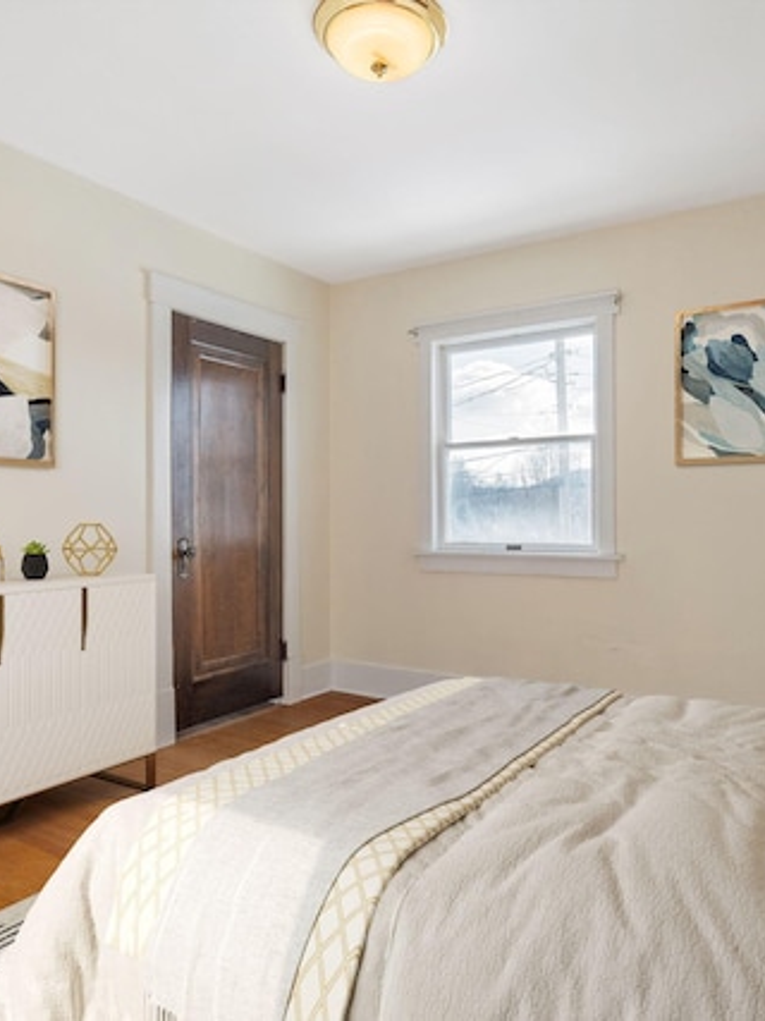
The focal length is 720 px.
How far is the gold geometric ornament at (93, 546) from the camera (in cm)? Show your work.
Edge pixels: (61, 549), (118, 549)
Physical size ≈ 25.7 cm
Size in the image = 118 − 61 = 57 px
Depth = focal length × physical size / size in the image = 720 × 25.7 / 57 = 324.6 cm
